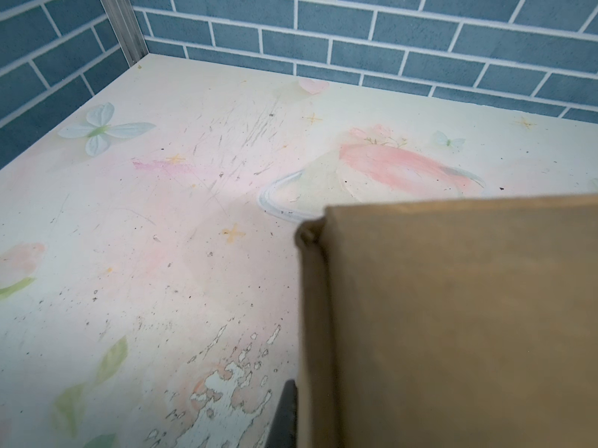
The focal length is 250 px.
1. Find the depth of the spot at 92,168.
313 millimetres.
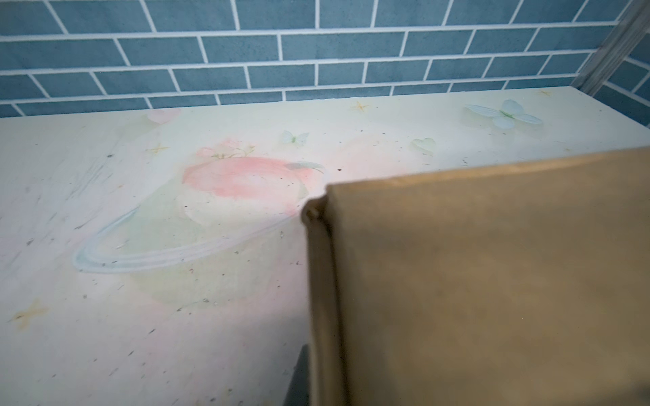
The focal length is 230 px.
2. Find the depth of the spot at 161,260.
224 millimetres.
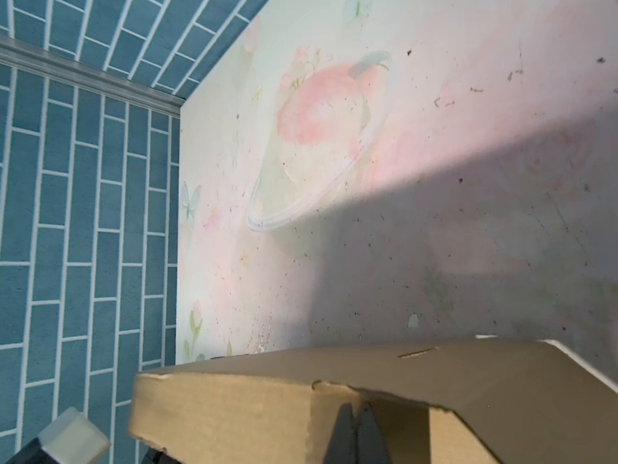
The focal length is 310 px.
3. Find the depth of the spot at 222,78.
571 millimetres.
